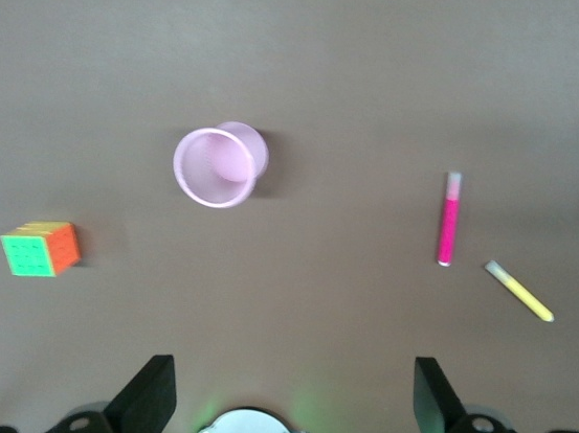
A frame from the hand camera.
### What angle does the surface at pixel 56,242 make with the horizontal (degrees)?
89°

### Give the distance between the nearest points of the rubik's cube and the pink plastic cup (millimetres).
227mm

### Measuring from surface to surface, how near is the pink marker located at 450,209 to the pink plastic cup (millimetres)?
234mm

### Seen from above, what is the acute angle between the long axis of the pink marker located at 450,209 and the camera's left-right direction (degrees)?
90°

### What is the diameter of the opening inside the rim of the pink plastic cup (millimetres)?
83mm

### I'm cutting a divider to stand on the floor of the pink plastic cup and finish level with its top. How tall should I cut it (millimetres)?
94mm

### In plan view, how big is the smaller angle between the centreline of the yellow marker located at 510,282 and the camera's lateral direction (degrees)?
39°

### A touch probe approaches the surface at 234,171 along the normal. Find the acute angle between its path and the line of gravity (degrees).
3°

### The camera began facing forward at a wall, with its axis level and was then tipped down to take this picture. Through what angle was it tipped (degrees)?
70°

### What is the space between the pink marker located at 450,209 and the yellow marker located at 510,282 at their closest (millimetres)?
53mm

